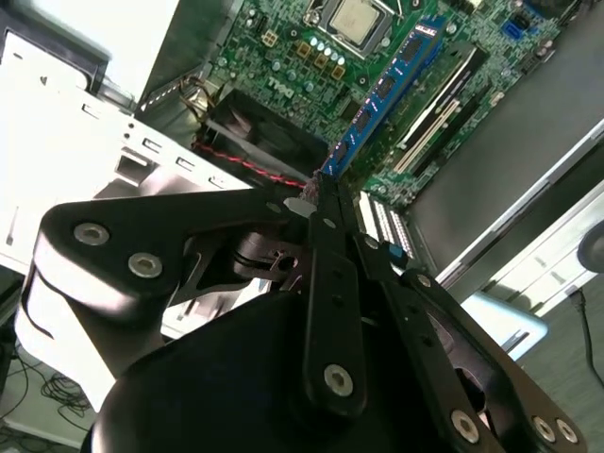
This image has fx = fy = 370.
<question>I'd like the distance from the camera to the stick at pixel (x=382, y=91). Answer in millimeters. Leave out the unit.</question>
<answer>173</answer>
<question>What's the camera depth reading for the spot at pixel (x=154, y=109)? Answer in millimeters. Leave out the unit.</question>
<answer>257</answer>
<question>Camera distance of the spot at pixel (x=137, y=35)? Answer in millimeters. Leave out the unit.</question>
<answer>205</answer>
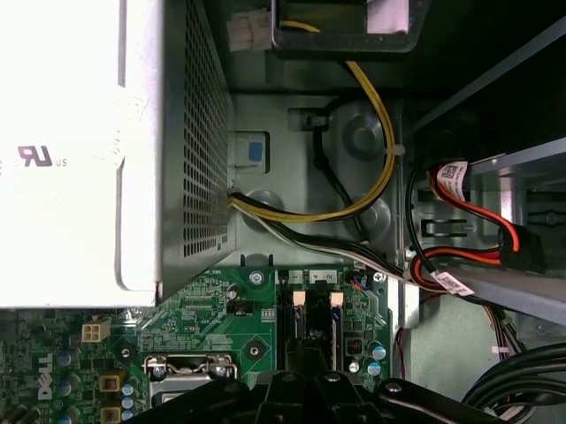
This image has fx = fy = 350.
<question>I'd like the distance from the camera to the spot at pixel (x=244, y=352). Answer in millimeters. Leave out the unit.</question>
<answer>207</answer>
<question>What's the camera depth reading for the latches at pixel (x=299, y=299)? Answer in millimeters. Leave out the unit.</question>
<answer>192</answer>
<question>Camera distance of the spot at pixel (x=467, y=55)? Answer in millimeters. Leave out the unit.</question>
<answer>158</answer>
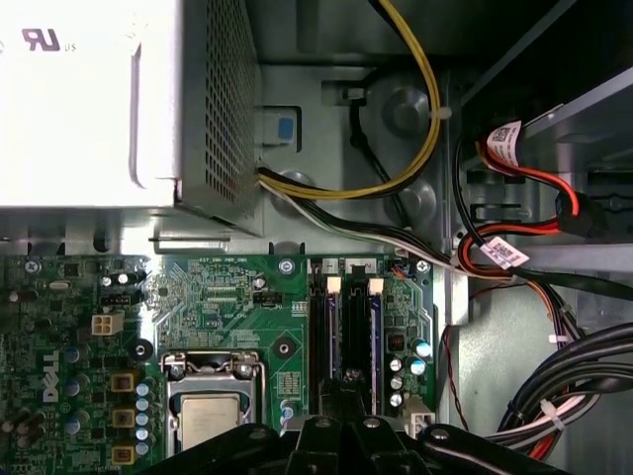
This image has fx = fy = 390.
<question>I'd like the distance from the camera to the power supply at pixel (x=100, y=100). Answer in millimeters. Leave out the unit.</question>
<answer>67</answer>
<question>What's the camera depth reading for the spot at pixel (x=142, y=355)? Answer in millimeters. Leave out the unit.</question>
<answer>204</answer>
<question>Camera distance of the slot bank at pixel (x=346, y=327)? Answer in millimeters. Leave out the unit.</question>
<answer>201</answer>
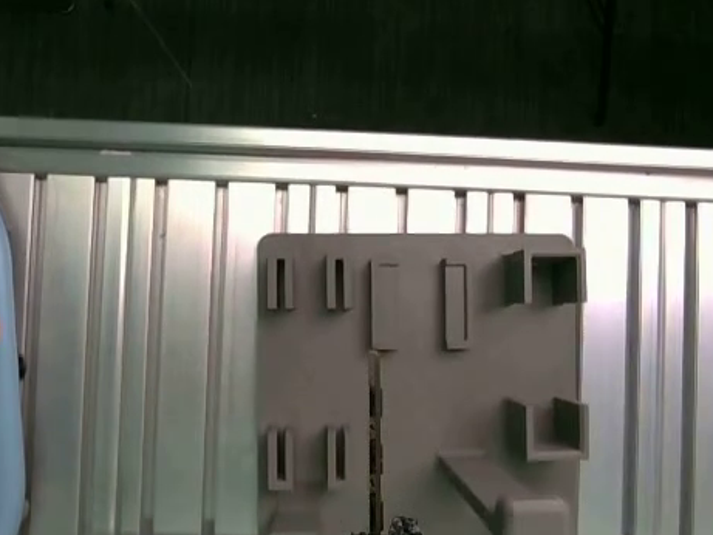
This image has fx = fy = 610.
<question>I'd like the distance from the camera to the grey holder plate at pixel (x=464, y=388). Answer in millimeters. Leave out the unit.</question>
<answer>394</answer>
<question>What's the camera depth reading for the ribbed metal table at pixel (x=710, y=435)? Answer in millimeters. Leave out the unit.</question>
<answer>406</answer>
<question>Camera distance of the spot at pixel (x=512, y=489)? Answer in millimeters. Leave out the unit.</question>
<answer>286</answer>
